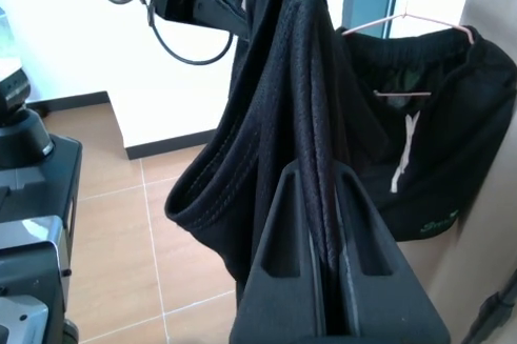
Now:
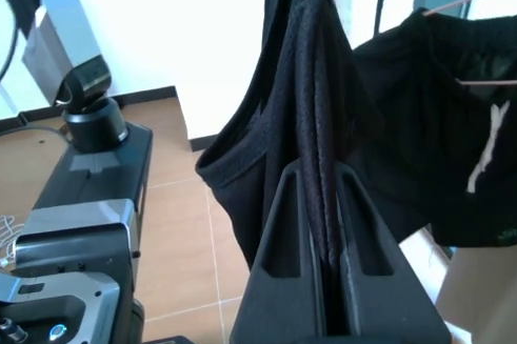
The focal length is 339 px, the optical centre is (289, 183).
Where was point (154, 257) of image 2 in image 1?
[88, 274]
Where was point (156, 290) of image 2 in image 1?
[93, 308]
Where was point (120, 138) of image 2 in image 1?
[44, 152]
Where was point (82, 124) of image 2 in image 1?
out of view
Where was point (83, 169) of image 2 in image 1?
[2, 187]
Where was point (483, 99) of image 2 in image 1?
[398, 109]
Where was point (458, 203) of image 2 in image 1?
[384, 202]
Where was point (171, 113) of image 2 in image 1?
[103, 119]
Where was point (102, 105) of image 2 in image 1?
[22, 118]
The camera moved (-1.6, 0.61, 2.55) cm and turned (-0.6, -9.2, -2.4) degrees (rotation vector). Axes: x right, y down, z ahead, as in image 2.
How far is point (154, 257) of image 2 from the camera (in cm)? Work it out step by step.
In image 1: (88, 274)
Lens distortion: small
Without the rotation = (88, 274) rotated by (0.6, 9.2, 2.4) degrees = (153, 257)
Shift in x = 153 - 154 = -1 px, too small to triangulate
Depth by eye ≈ 146.8 cm
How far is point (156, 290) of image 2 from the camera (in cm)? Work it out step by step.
In image 1: (93, 308)
Lens distortion: small
Without the rotation = (93, 308) rotated by (0.6, 9.2, 2.4) degrees = (156, 288)
Shift in y = 288 - 290 = -2 px, too small to triangulate
Depth by eye ≈ 134.0 cm
